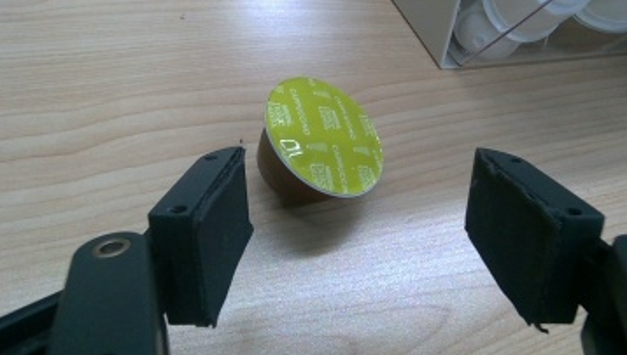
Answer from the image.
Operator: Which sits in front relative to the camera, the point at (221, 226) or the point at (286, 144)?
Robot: The point at (221, 226) is the nearer one.
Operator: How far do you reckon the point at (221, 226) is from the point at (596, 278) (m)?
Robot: roughly 0.077 metres
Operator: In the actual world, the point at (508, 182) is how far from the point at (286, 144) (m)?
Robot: It's about 0.073 metres.
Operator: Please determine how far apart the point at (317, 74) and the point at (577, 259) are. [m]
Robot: Around 0.174 metres, point to point.
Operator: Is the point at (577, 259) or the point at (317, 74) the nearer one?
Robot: It's the point at (577, 259).
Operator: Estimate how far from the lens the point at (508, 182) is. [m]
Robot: The depth is 0.086 metres.
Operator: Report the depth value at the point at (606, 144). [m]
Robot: I'd estimate 0.211 metres.
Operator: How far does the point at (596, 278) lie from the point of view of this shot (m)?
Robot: Roughly 0.068 metres from the viewpoint.
